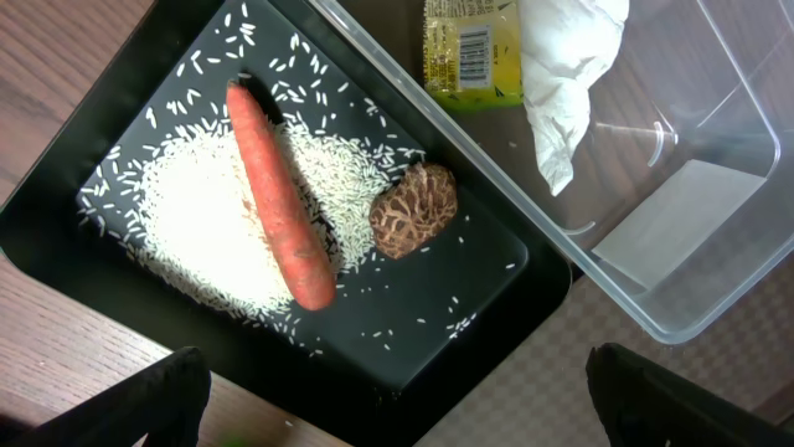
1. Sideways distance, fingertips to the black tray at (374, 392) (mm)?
19 millimeters to the left
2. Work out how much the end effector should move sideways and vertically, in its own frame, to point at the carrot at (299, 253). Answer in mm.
56 millimeters to the left, then 44 millimeters down
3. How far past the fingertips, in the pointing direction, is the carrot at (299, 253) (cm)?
~12.7 centimeters
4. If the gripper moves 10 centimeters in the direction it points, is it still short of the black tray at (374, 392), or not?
Yes
